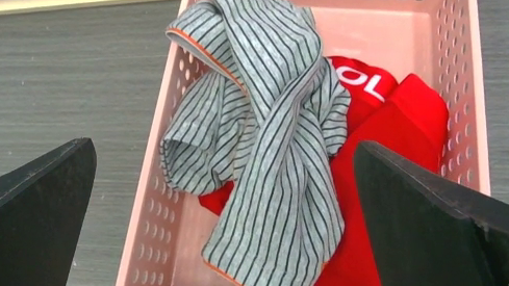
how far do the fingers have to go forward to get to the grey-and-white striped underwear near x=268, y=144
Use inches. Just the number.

2.5

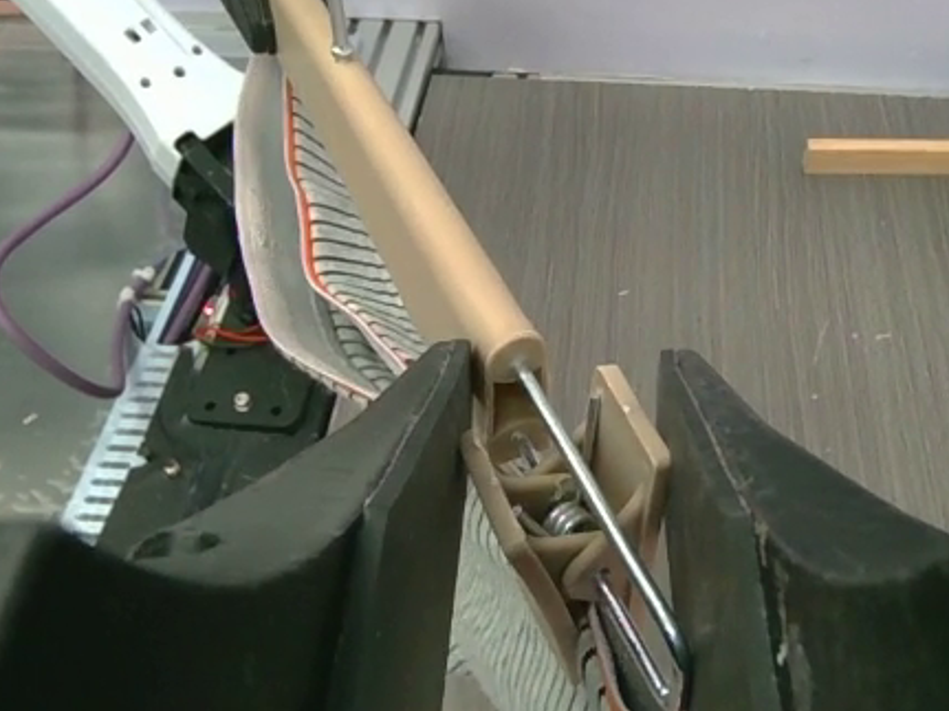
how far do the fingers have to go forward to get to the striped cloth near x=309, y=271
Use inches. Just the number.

2.5

